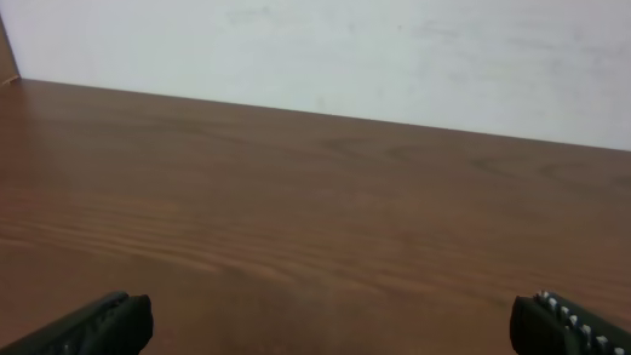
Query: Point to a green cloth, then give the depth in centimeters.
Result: I can't see the green cloth here.
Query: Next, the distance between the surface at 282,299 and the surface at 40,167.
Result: 32.3 cm.
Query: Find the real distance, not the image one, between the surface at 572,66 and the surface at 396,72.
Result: 24.6 cm.
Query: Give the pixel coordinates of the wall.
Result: 429,43
